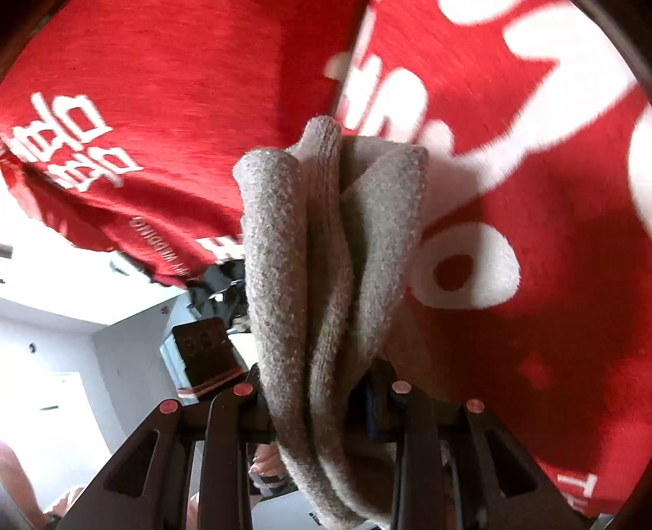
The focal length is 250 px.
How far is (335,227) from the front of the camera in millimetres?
88

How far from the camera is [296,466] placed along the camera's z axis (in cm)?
8.1

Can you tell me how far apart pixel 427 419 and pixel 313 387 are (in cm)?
4.1

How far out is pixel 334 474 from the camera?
0.081 m

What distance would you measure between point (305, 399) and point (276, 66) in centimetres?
31.7

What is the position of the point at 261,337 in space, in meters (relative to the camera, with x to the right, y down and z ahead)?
(-0.020, 0.020, 0.080)

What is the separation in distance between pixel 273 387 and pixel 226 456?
30 millimetres

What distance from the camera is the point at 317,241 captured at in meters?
0.088

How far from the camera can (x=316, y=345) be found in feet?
0.274

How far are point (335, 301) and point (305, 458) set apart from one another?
0.065 metres

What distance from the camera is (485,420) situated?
0.066 m

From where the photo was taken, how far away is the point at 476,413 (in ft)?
0.227

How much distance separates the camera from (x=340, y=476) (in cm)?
8.1

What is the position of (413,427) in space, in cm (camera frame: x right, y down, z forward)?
(2.8, 4.6, 6.5)

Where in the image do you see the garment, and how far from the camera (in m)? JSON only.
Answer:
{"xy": [326, 253], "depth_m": 0.087}
